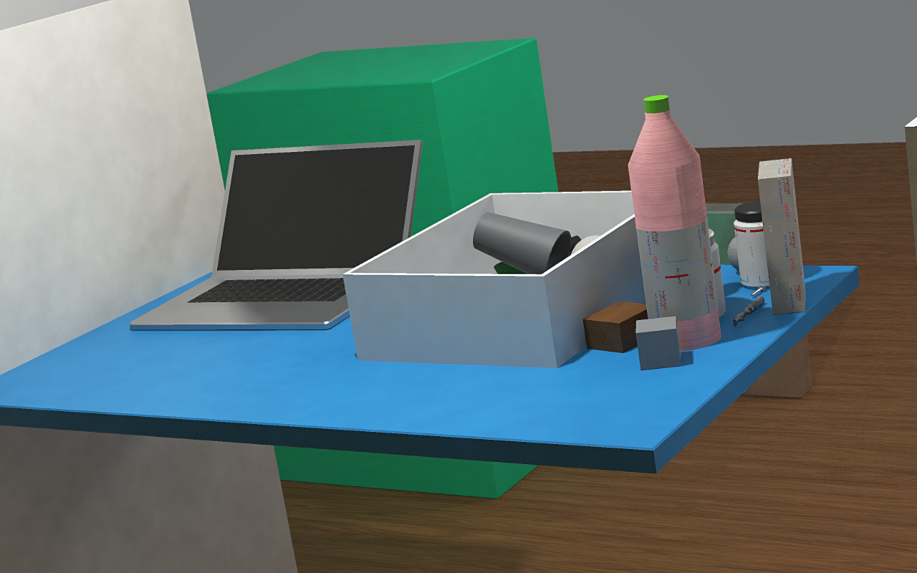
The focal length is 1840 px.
Pixel (472,262) — depth?
A) 5.67 metres
B) 1.27 metres
C) 11.96 metres
D) 2.68 metres
Answer: D
depth from camera for the block @ (614,326)
A) 8.53 metres
B) 4.43 metres
C) 2.30 metres
D) 1.20 metres
Answer: C
Find the depth of the cup @ (521,243).
A) 2.37 metres
B) 0.80 metres
C) 1.37 metres
D) 0.46 metres
Answer: A
If you stretched a string from pixel (274,386) straight to the bottle @ (673,228), how long would it be?
A) 1.12 metres
B) 0.56 metres
Answer: B
Is the bottle @ (673,228) more than 3 metres from where the picture was taken?
A) No
B) Yes
Answer: A
What's the camera's distance to the box @ (781,236)?
A) 2.33 metres
B) 5.09 metres
Answer: A
What is the depth value of pixel (536,124)?
A) 4.31 metres
B) 20.20 metres
C) 43.76 metres
D) 9.33 metres
Answer: A
